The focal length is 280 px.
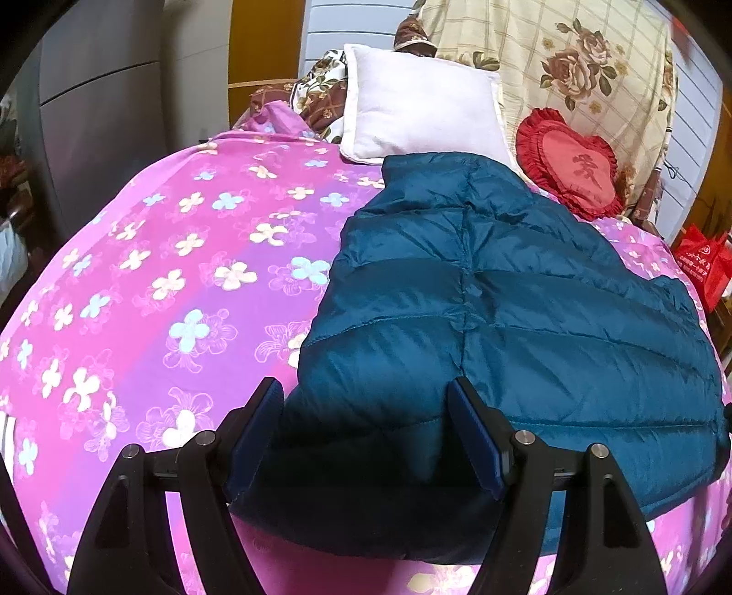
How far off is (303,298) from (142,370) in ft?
0.488

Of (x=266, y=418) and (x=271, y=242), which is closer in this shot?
(x=266, y=418)

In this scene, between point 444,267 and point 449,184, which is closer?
point 444,267

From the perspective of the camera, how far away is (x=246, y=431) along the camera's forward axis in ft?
0.245

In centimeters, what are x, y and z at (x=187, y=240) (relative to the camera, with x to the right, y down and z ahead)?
(-20.4, -7.6, 26.8)

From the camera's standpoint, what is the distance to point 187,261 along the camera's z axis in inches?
9.70

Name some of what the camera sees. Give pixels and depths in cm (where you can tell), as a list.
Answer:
- white pillow (421, 110): 46.5 cm
- grey cabinet (101, 101)
- cream rose-print cover (577, 64)
- red heart cushion (572, 170): 59.3 cm
- pink flowered bedspread (151, 284): 22.0 cm

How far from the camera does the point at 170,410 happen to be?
0.148 meters

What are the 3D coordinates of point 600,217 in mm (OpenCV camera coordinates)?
(720, -275, 608)

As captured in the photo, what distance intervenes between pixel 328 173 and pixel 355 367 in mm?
397

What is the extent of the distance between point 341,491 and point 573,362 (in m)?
0.127

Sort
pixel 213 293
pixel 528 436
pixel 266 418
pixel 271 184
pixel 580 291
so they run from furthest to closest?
pixel 271 184 > pixel 213 293 > pixel 580 291 > pixel 266 418 > pixel 528 436

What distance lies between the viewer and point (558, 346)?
124 mm

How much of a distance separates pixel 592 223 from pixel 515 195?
66.0 centimetres

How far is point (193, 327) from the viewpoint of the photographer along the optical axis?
19.6 cm

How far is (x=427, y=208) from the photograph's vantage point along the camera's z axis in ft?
0.641

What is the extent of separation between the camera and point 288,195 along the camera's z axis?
1.152ft

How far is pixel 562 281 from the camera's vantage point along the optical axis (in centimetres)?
15.8
